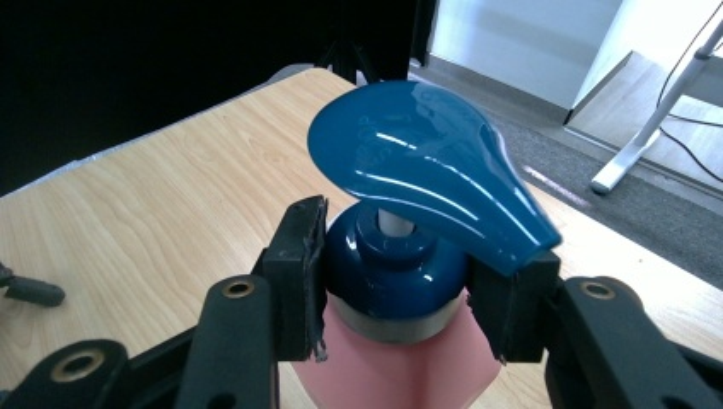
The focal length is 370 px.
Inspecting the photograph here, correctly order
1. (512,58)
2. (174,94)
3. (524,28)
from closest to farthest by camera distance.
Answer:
1. (174,94)
2. (524,28)
3. (512,58)

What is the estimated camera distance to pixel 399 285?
3.23 inches

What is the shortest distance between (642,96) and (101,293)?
7.088 feet

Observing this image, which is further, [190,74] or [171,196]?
[190,74]

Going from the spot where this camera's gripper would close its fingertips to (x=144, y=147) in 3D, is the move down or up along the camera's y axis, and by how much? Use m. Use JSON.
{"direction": "up", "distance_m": 0.083}

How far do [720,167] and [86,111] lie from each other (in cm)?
215.3

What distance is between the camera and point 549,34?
143.6 cm

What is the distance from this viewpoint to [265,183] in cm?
45.5

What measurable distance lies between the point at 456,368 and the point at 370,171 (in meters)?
0.06

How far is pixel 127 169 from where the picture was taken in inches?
18.49

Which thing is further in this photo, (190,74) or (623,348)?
(190,74)

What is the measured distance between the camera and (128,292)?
13.89 inches

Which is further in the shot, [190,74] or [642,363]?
[190,74]

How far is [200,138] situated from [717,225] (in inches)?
62.44

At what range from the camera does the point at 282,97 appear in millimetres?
584

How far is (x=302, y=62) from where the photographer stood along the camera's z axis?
1443mm

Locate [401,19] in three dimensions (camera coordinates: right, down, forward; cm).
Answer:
(15.0, -68.2, 136.4)

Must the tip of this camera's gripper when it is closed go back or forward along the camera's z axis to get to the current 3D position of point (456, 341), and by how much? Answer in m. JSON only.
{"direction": "back", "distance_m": 0.019}

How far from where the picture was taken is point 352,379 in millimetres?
92

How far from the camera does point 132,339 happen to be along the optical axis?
0.32 metres

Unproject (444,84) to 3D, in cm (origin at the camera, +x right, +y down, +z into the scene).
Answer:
(40.5, -58.2, 179.8)

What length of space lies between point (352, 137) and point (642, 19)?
2301mm

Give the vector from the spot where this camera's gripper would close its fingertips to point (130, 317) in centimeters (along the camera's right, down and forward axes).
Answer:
(-21.9, 9.7, 22.3)

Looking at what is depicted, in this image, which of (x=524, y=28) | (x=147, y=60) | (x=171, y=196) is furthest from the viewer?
(x=524, y=28)

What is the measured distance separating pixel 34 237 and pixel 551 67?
66.12 inches

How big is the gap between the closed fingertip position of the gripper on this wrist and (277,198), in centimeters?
34.2

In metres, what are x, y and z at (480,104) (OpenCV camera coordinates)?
(0.542, -0.452, 1.682)
